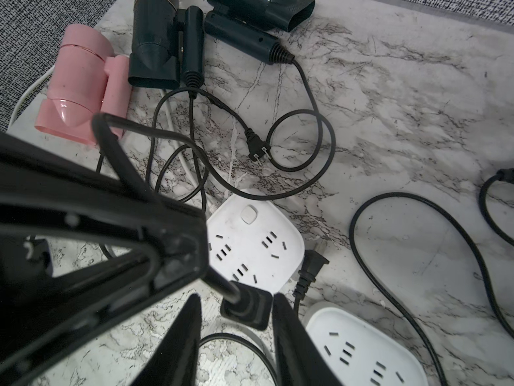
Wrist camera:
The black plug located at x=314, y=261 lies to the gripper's right.
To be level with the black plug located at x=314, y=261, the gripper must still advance 9.9cm.
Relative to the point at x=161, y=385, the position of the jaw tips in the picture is higher.
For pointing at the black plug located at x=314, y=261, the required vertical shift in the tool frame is down.
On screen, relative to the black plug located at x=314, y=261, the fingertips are lower.
